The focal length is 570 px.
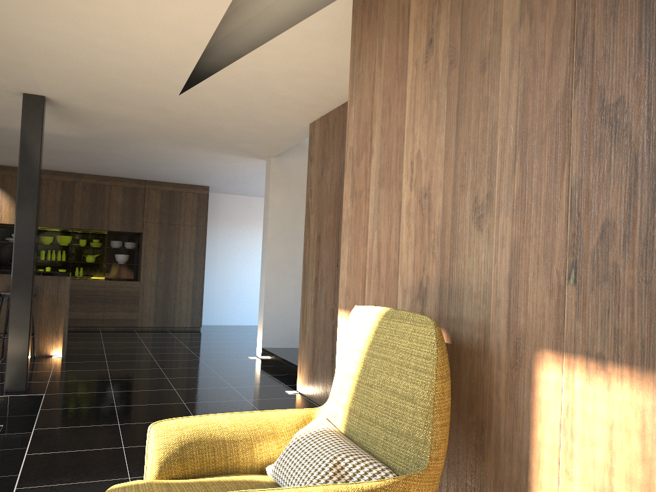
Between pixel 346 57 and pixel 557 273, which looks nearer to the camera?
pixel 557 273

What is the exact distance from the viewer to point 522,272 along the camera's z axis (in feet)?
5.52

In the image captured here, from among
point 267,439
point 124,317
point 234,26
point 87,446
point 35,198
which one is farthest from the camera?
point 124,317

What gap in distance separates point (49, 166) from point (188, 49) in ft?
20.9

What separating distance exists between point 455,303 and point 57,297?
6.33 m

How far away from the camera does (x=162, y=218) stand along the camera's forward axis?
406 inches

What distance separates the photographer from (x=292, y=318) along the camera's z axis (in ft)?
25.2

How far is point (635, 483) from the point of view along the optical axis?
131 cm

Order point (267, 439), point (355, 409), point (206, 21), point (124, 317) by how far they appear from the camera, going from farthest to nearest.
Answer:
point (124, 317) > point (206, 21) > point (267, 439) > point (355, 409)

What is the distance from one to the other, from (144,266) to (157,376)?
4497mm

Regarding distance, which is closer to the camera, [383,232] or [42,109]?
[383,232]

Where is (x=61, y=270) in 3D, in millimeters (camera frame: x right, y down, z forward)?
(-4715, 298, 10038)

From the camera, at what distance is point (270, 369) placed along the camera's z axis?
22.3ft

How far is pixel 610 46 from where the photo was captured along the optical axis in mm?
1437

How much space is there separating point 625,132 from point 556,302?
47 cm

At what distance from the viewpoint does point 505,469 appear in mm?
1705

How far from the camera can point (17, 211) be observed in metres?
5.11

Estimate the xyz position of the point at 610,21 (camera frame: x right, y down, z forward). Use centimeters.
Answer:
(72, -59, 144)

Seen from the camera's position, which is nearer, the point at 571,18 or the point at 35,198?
the point at 571,18

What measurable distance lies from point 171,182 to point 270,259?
3.75m

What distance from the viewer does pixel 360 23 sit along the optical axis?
2825mm

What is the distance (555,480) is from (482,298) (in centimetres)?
57

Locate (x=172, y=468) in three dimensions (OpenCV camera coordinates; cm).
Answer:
(-52, 72, 191)
